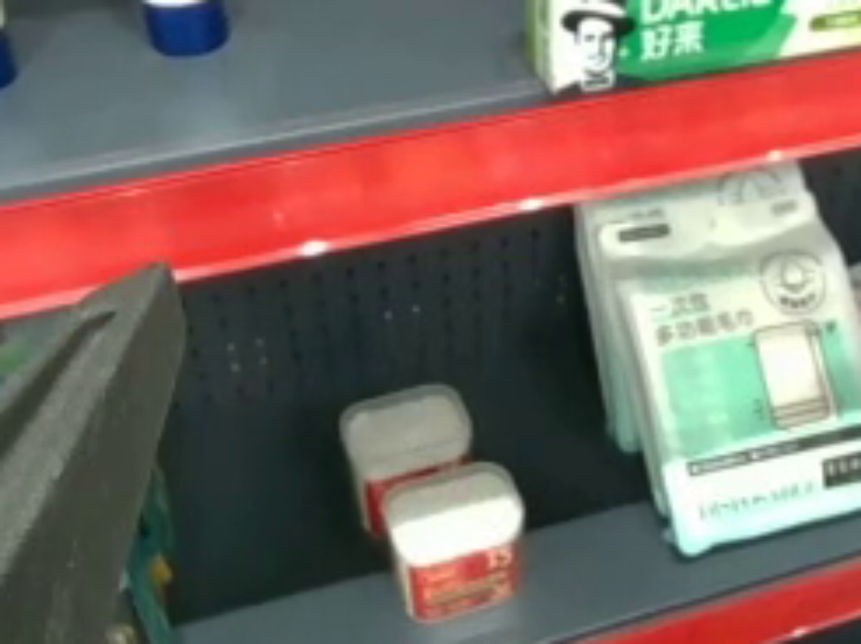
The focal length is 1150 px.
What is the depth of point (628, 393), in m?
0.846
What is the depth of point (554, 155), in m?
0.474
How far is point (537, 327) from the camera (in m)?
0.908
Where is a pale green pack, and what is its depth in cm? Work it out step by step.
Position in the image: (771, 460)
Endpoints: (710, 217), (790, 526)
Apparent size = sqrt((790 - 710)^2 + (526 - 217)^2) = 319 px
True size ≈ 22.7 cm
Distance from the camera = focal length * true size / apparent size = 1150 * 22.7 / 319 = 81.8 cm
